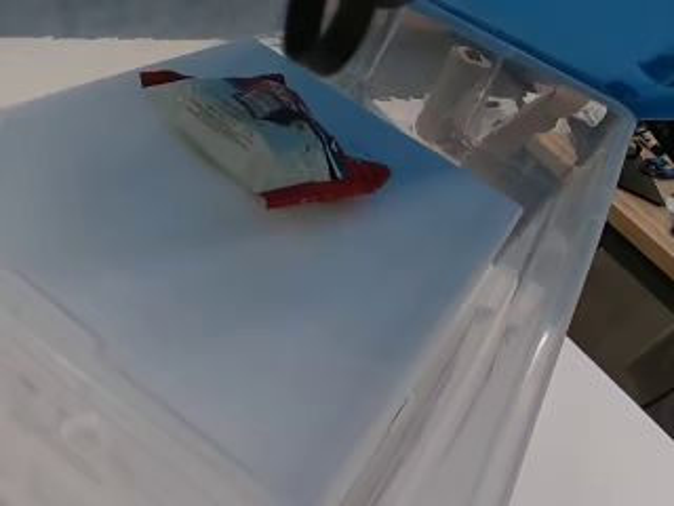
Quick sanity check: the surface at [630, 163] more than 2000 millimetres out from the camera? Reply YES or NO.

NO.

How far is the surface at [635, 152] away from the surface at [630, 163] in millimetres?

49 millimetres.

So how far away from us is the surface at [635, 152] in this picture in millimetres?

1171 millimetres.

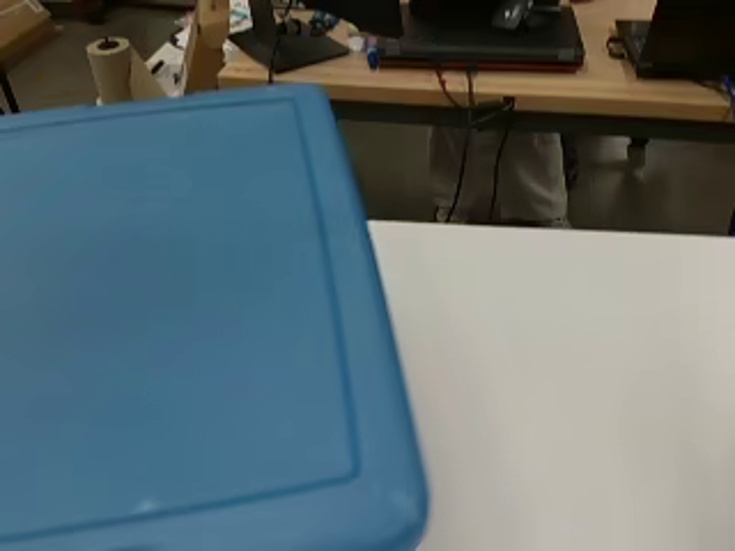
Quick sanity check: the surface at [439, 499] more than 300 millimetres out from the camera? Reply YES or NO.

YES.

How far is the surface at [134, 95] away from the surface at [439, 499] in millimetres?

1141 millimetres.

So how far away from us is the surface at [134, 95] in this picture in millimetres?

1380 millimetres.

